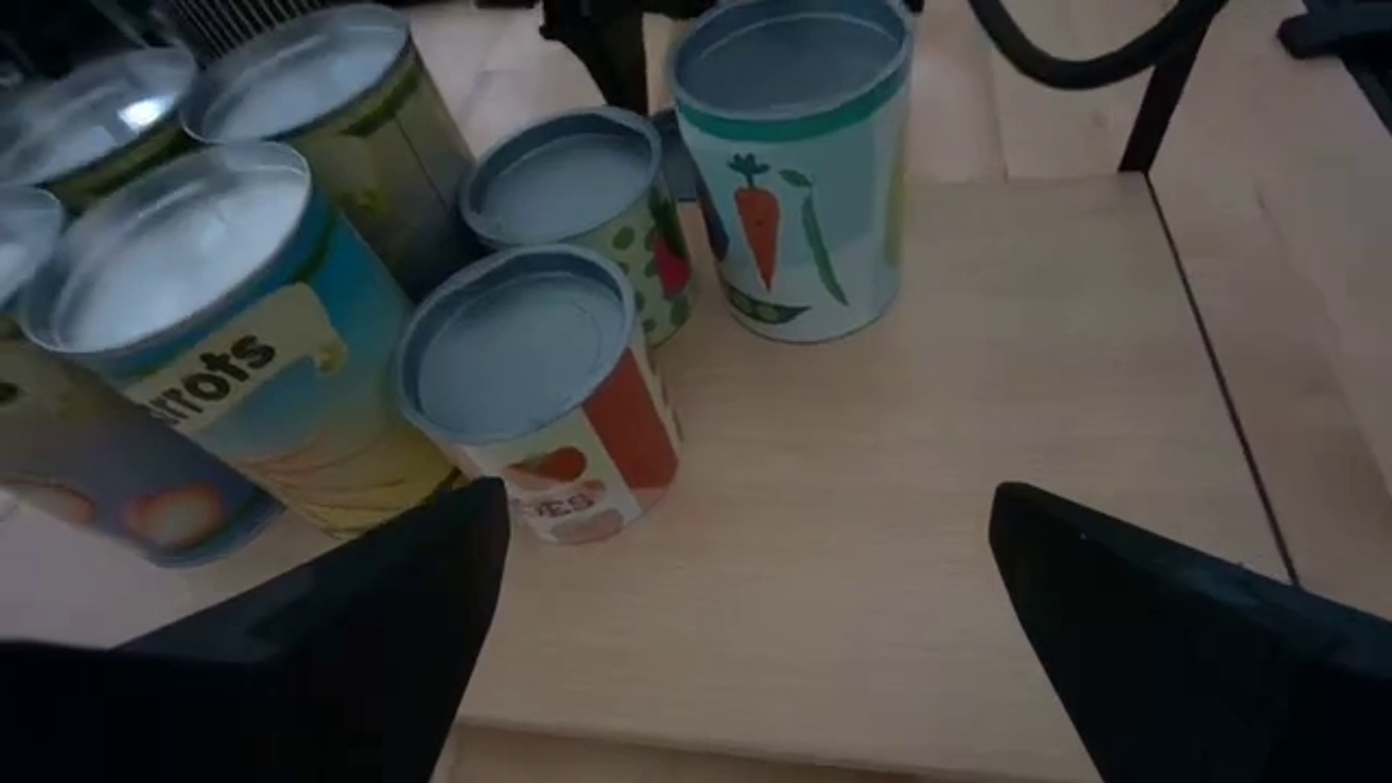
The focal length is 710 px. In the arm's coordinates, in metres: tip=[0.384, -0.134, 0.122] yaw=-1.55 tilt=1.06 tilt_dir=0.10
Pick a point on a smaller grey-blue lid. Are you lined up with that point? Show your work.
Smaller grey-blue lid: pixel (514, 344)
Going straight down, the gripper lands at: (795, 691)
Gap right in the image ≈ -0.064 m
Gap up in the image ≈ 0.074 m
Image right, in the arm's axes = (cos(yaw), sin(yaw)) = (cos(-1.55), sin(-1.55)) = (0.021, -1.000)
Image up, in the arm's axes = (-sin(yaw), cos(yaw)) = (1.000, 0.021)
Move = gap right × image right + gap up × image up = -0.064 × (0.021, -1.000) + 0.074 × (1.000, 0.021) = (0.073, 0.066) m
Target = tip + move = (0.384, -0.134) + (0.073, 0.066) = (0.457, -0.068) m
Length of the move = √(0.073² + 0.066²) = 0.098 m
Lined up (within 0.02 m)? 0.098 ≥ 0.02, so no
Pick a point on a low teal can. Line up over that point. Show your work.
Low teal can: pixel (790, 66)
Going straight down, the gripper lands at: (795, 691)
Gap right in the image ≈ 0.015 m
Gap up in the image ≈ 0.137 m
Image right, in the arm's axes = (cos(yaw), sin(yaw)) = (cos(-1.55), sin(-1.55)) = (0.021, -1.000)
Image up, in the arm's axes = (-sin(yaw), cos(yaw)) = (1.000, 0.021)
Move = gap right × image right + gap up × image up = 0.015 × (0.021, -1.000) + 0.137 × (1.000, 0.021) = (0.137, -0.012) m
Target = tip + move = (0.384, -0.134) + (0.137, -0.012) = (0.521, -0.146) m
Length of the move = √(0.137² + (-0.012)²) = 0.138 m
Lined up before moving (within 0.02 m)? 0.138 ≥ 0.02, so no
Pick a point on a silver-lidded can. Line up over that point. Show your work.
Silver-lidded can: pixel (327, 88)
Going straight down, the gripper lands at: (795, 691)
Gap right in the image ≈ -0.109 m
Gap up in the image ≈ 0.130 m
Image right, in the arm's axes = (cos(yaw), sin(yaw)) = (cos(-1.55), sin(-1.55)) = (0.021, -1.000)
Image up, in the arm's axes = (-sin(yaw), cos(yaw)) = (1.000, 0.021)
Move = gap right × image right + gap up × image up = -0.109 × (0.021, -1.000) + 0.130 × (1.000, 0.021) = (0.128, 0.112) m
Target = tip + move = (0.384, -0.134) + (0.128, 0.112) = (0.512, -0.022) m
Length of the move = √(0.128² + 0.112²) = 0.170 m
Lined up before moving (within 0.02 m)? 0.170 ≥ 0.02, so no
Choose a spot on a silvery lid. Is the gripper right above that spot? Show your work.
Silvery lid: pixel (83, 116)
Going straight down, the gripper lands at: (795, 691)
Gap right in the image ≈ -0.192 m
Gap up in the image ≈ 0.141 m
Image right, in the arm's axes = (cos(yaw), sin(yaw)) = (cos(-1.55), sin(-1.55)) = (0.021, -1.000)
Image up, in the arm's axes = (-sin(yaw), cos(yaw)) = (1.000, 0.021)
Move = gap right × image right + gap up × image up = -0.192 × (0.021, -1.000) + 0.141 × (1.000, 0.021) = (0.137, 0.195) m
Target = tip + move = (0.384, -0.134) + (0.137, 0.195) = (0.521, 0.061) m
Length of the move = √(0.137² + 0.195²) = 0.238 m
Lined up (within 0.02 m)? 0.238 ≥ 0.02, so no
